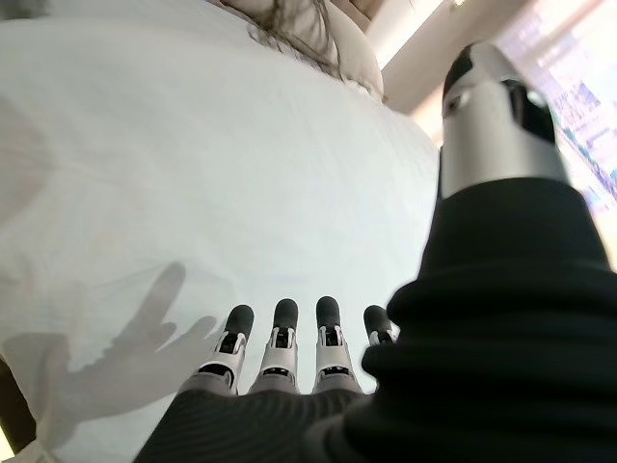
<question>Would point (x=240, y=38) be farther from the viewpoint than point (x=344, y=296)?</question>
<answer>Yes.</answer>
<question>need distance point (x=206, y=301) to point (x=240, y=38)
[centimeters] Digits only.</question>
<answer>73.4</answer>
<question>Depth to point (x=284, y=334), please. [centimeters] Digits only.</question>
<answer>12.0</answer>
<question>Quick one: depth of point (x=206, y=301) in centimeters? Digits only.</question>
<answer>25.3</answer>
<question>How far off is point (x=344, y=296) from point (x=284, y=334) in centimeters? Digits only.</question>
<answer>19.6</answer>
